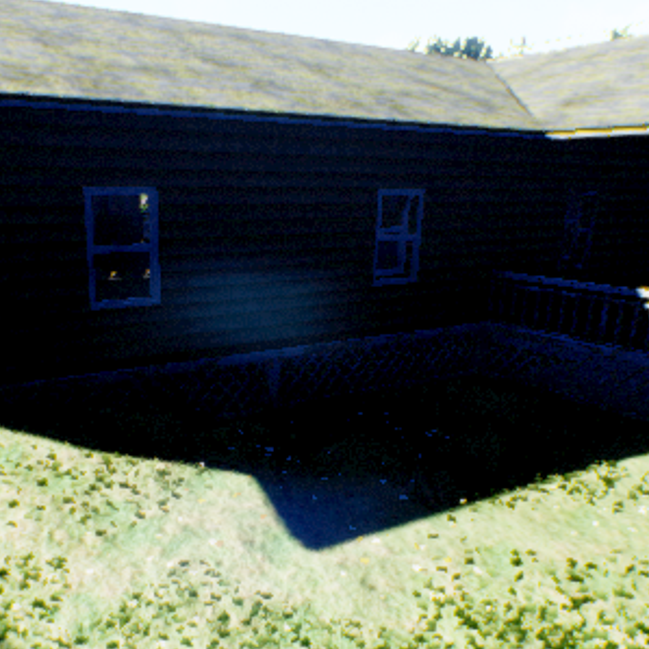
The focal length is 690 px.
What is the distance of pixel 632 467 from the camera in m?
9.69

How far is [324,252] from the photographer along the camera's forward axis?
11.5 metres

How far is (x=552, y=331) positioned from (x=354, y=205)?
16.1 feet

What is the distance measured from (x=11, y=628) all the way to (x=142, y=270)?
51.9 feet

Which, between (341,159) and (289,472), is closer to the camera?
(289,472)

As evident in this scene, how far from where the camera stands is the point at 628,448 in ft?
34.4

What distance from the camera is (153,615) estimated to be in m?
5.50

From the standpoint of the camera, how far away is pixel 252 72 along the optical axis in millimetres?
11132

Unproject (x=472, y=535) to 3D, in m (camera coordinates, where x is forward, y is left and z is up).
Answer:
(7.48, -1.55, -2.29)

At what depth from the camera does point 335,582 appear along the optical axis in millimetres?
6338

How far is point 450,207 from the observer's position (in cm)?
1308

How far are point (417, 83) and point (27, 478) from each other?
10.3 m

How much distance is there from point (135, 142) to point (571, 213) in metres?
18.0

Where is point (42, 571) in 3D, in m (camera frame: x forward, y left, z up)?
(5.89, 2.60, -2.27)

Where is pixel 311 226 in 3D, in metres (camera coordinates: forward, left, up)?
(11.28, 0.28, 1.48)

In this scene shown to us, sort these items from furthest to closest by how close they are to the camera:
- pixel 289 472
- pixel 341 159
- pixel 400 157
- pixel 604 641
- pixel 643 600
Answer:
1. pixel 400 157
2. pixel 341 159
3. pixel 289 472
4. pixel 643 600
5. pixel 604 641

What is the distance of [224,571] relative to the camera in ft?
20.6

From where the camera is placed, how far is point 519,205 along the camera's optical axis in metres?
14.2

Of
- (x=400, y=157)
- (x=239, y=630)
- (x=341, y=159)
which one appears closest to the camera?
(x=239, y=630)

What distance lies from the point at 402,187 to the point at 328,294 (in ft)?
7.33

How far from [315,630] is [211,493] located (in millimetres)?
2429

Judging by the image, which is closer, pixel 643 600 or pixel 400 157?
pixel 643 600

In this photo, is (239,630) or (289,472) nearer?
(239,630)
